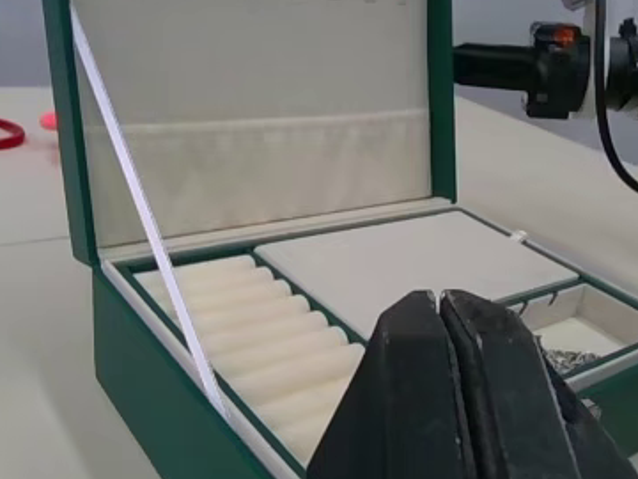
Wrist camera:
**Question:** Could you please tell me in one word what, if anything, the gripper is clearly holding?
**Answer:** Nothing

**Question:** Check if the spot at [342, 274] is closer to camera than the spot at [339, 52]. Answer yes or no.
**Answer:** yes

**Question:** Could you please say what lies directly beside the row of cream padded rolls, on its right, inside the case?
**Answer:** A flat, pale panel

**Question:** depth from camera for the spot at [218, 442]
(in mm) Just the number.
**Answer:** 224

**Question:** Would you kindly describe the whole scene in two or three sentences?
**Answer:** An open green case with a pale lining sits on a light-coloured surface, with a row of cream padded rolls, a flat pale panel and a small compartment inside. Dark gripper fingers reach in from the bottom of the view. Some red items are at the far left, and a black device with a cable is at the upper right.

